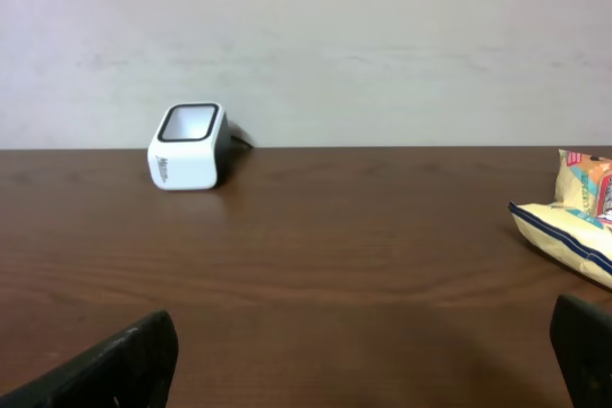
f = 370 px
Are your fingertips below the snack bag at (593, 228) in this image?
Yes.

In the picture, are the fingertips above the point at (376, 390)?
Yes.

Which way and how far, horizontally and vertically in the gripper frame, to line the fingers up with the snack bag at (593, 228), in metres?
Right by 0.210 metres, then down by 0.084 metres.

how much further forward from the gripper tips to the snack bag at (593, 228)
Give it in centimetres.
21.5 centimetres.

